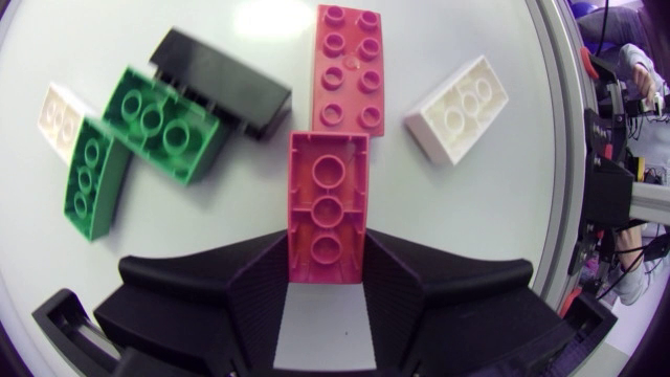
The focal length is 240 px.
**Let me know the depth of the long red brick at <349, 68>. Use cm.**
10.3 centimetres

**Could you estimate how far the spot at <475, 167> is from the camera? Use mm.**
129 millimetres

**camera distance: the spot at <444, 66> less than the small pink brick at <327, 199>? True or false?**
false

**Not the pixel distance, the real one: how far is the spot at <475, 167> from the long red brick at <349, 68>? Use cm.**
9.9 centimetres

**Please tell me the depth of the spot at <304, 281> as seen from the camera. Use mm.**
98 millimetres

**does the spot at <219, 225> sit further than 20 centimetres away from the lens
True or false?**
false

